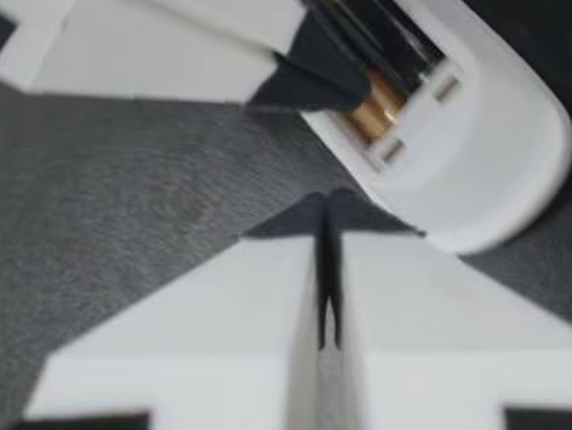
Q1. From where this photo was taken, how far away is the point at (528,393)? Roughly is fine.
A1. 6 cm

Q2. What depth would a depth sensor at the camera report for the point at (514,315)? Roughly is fine.
A2. 7 cm

Q3. Give the 3D distance separating the point at (551,235) and the point at (562,278). Roughly is fine.
A3. 1 cm

Q4. Tell me the distance between the camera and the point at (562,278). Roughly is fine.
A4. 22 cm

